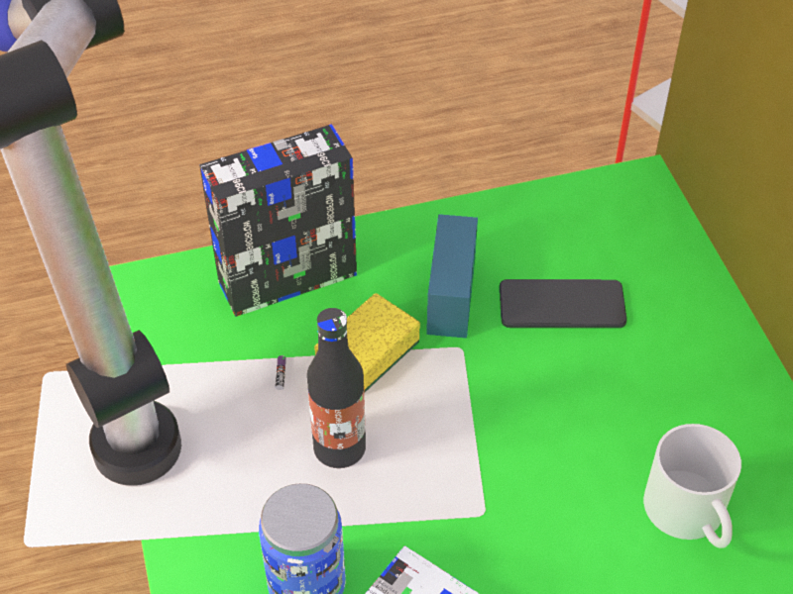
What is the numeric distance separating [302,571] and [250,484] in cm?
20.4

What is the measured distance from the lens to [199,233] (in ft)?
8.936

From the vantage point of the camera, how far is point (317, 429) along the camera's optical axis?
56.31 inches

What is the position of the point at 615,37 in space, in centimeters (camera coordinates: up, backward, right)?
(62.0, -312.8, 52.1)

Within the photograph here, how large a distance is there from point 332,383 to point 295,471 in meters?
0.162

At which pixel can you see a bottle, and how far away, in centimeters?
[336,395], 136.9 centimeters

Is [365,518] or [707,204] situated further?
[707,204]

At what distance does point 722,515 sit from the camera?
134.9 centimetres

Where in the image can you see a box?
(282, 218)

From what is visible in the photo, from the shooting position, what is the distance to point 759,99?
148.6cm

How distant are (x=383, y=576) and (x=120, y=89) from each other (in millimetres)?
1966

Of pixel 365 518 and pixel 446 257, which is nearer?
pixel 365 518

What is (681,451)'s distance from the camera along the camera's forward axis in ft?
4.726

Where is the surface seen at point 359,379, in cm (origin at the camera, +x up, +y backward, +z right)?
(-8.7, -137.8, -3.9)

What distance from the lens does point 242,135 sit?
2912mm

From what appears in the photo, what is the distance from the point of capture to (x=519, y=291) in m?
1.633

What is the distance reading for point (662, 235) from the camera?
1.704 meters

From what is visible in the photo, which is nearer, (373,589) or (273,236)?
(373,589)

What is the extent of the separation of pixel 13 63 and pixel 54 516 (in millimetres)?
529
